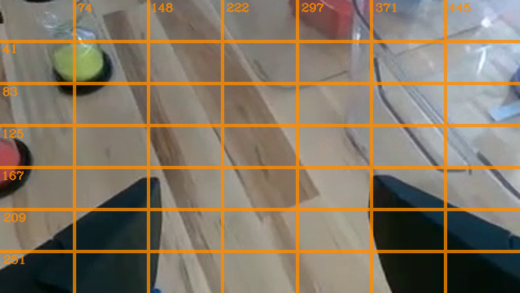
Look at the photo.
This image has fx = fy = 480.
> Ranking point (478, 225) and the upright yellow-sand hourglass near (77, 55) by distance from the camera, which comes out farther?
The upright yellow-sand hourglass near (77, 55) is further.
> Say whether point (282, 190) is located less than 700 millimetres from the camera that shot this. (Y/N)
Y
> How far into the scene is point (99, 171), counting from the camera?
316 millimetres from the camera.
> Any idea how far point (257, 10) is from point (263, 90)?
I'd say 90 millimetres.
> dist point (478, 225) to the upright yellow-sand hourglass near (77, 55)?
314 millimetres
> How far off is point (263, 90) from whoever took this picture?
I'd estimate 359 millimetres.
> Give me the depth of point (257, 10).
Maybe 408 millimetres.
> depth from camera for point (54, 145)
It's roughly 327 millimetres from the lens.
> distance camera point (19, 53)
374 millimetres, roughly.
